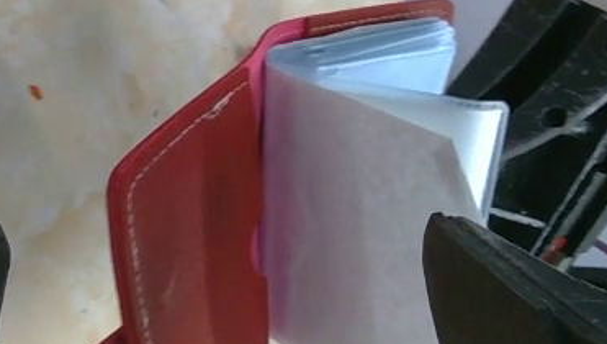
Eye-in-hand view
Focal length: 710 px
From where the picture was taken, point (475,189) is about 0.172 m away.
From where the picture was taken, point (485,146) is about 0.172 m away.
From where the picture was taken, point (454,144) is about 0.167 m away.
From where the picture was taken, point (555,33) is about 0.274 m away.
